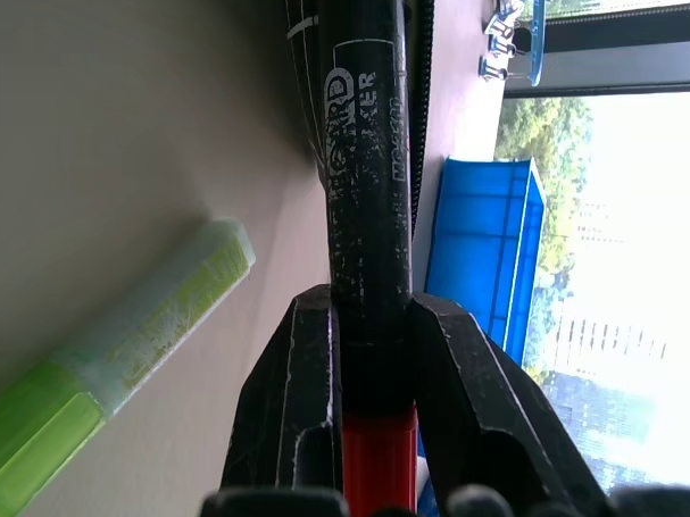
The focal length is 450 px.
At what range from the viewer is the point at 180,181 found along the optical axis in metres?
0.159

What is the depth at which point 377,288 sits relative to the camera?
8.7 centimetres

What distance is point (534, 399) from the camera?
0.062 metres

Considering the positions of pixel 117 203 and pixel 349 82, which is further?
pixel 117 203

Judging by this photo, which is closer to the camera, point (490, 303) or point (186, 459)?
point (186, 459)

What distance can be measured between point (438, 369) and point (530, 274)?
572mm

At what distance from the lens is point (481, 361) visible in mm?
67

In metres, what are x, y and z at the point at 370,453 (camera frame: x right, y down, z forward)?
(0.005, 0.038, 0.088)

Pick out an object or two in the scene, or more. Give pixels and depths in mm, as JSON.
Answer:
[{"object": "red marker", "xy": [367, 185], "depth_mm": 87}]

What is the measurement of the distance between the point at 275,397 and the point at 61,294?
0.099 meters

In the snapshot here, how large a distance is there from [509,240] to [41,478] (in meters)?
0.390

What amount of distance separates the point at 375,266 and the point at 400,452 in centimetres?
3.7

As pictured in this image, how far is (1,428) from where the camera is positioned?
0.357 ft

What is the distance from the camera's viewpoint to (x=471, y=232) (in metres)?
0.443

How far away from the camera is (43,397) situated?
11.7 cm

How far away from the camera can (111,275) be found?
141 millimetres

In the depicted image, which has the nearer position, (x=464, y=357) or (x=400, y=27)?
(x=464, y=357)

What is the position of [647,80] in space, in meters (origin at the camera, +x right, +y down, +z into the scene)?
(0.601, -0.355, 0.889)
